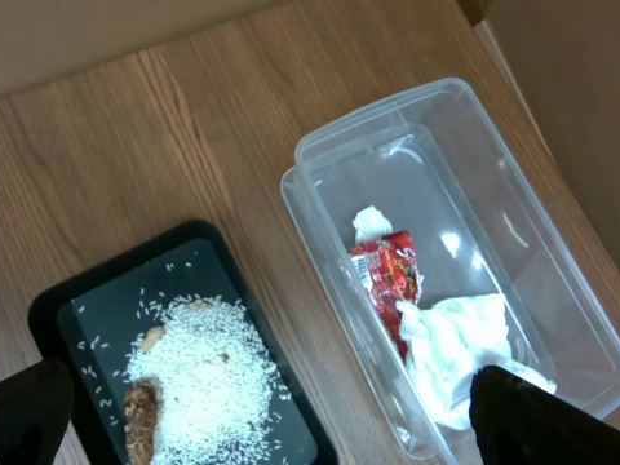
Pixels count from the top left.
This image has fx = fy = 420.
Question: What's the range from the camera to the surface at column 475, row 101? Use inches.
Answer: 16.2 in.

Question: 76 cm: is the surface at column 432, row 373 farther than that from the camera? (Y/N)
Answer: N

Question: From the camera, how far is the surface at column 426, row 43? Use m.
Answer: 0.541 m.

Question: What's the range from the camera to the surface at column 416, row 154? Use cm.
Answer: Estimated at 49.8 cm.

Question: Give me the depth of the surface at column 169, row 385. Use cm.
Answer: The depth is 38.6 cm.

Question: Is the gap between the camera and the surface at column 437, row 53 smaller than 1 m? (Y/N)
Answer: Y

